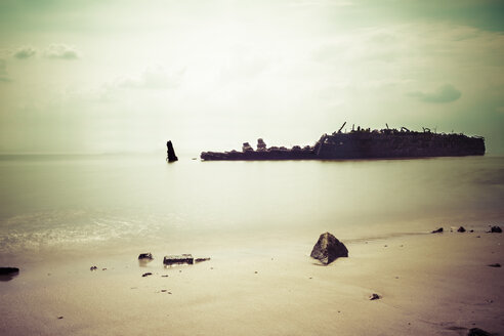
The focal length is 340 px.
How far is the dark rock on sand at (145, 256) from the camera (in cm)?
664.3
